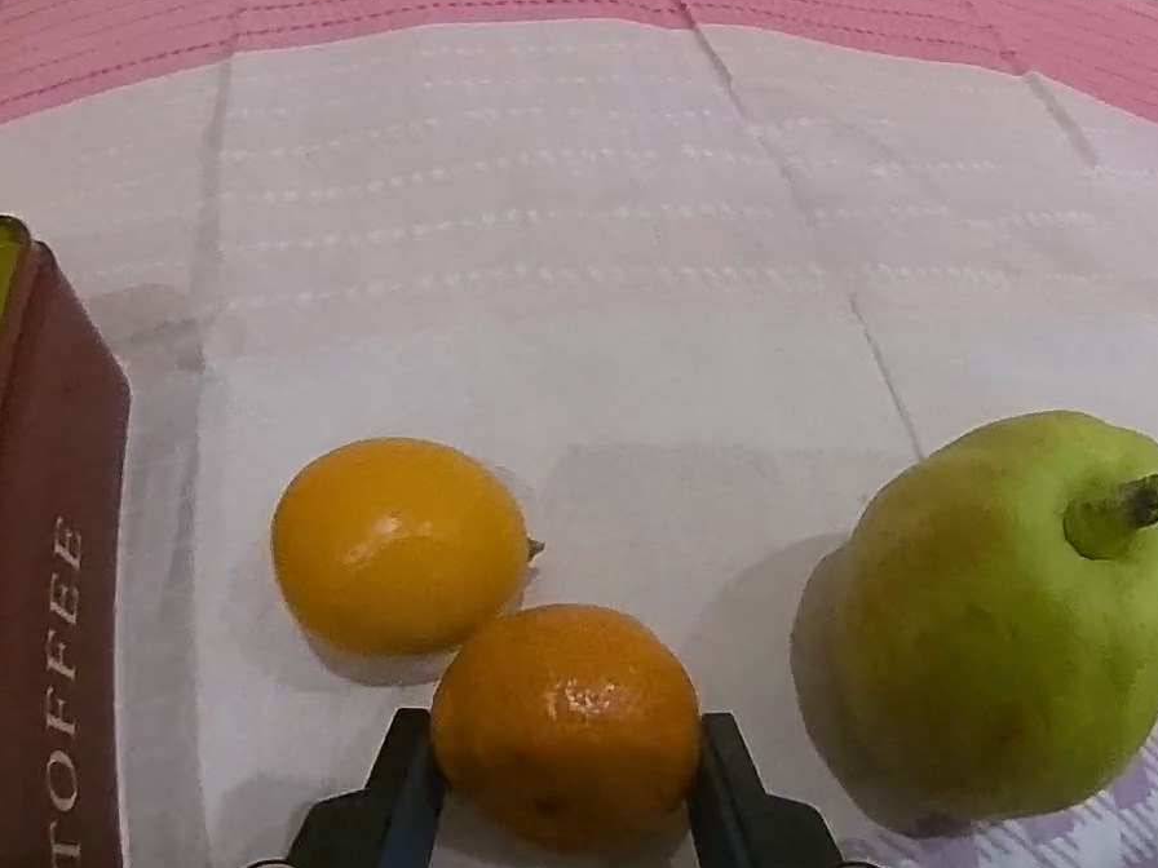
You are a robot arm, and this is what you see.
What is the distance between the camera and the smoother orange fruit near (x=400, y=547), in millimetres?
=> 110 millimetres.
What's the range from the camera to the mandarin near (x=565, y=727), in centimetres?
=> 9.8 centimetres.
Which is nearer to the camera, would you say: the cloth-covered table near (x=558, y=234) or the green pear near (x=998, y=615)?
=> The green pear.
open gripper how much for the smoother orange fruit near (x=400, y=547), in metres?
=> 0.039 metres.
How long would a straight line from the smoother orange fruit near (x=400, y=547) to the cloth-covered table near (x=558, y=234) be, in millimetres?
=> 100 millimetres.
